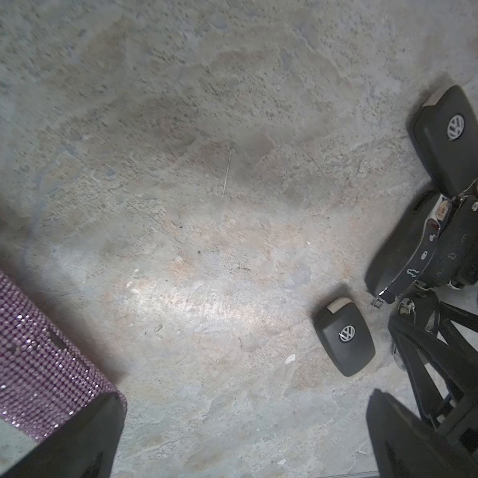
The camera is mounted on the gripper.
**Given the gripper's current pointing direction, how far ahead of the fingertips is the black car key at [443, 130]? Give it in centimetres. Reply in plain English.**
In the gripper's forward direction, the gap from the tips to the black car key at [443, 130] measures 10.4 centimetres.

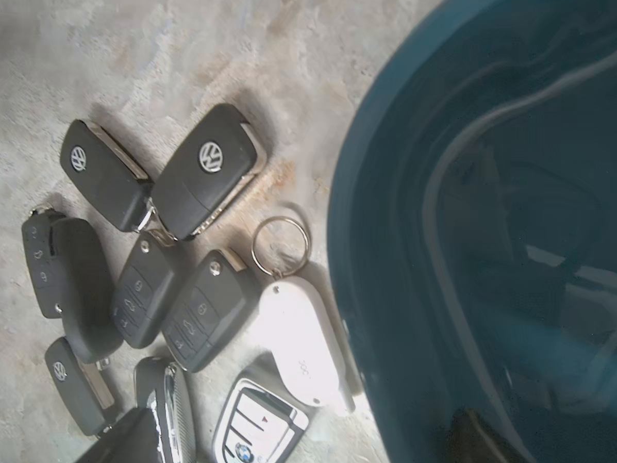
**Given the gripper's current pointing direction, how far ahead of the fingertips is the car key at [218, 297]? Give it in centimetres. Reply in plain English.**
In the gripper's forward direction, the gap from the tips to the car key at [218, 297] measures 7.1 centimetres.

